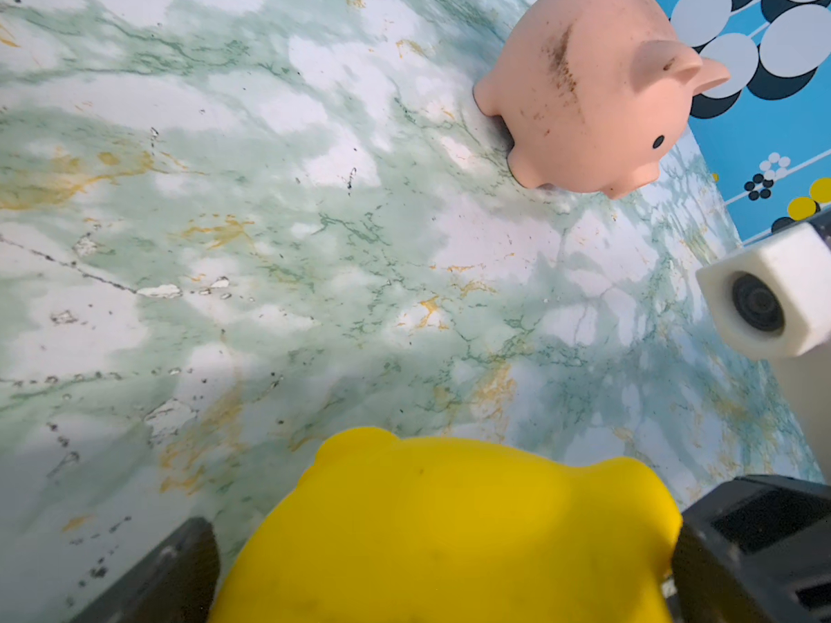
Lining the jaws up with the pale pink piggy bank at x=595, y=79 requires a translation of 8.1 cm to the right and 6.7 cm up.
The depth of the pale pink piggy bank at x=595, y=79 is 23.6 cm.
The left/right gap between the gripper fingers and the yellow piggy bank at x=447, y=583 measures 0.2 cm to the right.
